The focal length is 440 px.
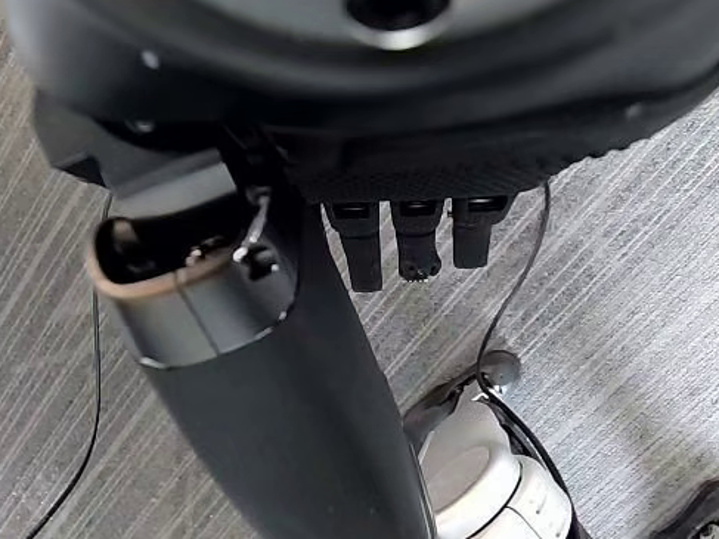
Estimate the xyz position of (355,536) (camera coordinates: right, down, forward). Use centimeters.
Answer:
(-0.1, 6.8, 10.8)

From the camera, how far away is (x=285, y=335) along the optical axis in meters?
0.085

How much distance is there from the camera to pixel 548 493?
0.993 ft

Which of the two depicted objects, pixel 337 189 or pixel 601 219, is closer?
pixel 337 189

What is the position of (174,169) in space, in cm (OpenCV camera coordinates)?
(-2.6, -1.4, 6.5)

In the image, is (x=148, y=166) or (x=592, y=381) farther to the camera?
(x=592, y=381)

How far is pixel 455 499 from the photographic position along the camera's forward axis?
29.0 cm

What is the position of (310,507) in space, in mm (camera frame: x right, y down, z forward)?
(-12, 56, 100)

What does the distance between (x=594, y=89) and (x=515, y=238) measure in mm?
551

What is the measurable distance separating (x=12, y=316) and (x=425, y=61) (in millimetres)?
884

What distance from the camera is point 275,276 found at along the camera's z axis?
7.9cm

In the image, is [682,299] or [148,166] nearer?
[148,166]

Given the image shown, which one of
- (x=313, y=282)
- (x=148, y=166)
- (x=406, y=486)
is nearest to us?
(x=148, y=166)

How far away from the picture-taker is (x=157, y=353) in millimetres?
81

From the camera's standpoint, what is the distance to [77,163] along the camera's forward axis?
0.225 feet

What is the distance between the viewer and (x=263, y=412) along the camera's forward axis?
88 millimetres

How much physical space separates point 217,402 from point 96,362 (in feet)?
2.438

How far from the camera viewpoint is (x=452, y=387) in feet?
1.909

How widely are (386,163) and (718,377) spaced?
0.668m

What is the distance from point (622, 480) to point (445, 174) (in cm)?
66.7

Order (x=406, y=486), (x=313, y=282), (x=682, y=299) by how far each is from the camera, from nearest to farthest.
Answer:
(x=313, y=282)
(x=406, y=486)
(x=682, y=299)

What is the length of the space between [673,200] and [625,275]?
0.343 ft

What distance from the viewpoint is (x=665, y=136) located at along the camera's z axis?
1.816 feet
